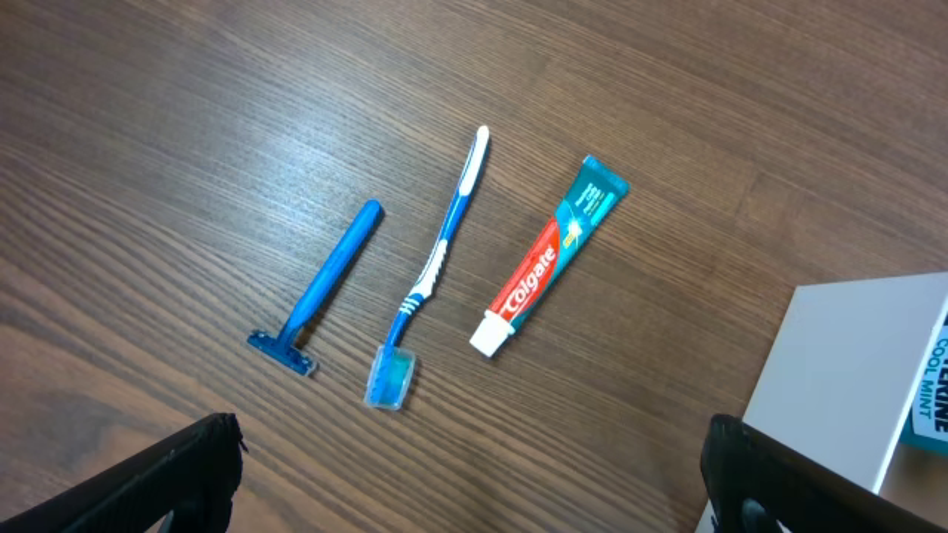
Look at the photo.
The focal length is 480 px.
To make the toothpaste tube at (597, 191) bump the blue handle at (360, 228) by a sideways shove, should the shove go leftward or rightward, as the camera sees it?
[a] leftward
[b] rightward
[a] leftward
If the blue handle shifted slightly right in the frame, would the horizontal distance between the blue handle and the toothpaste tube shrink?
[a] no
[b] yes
[b] yes
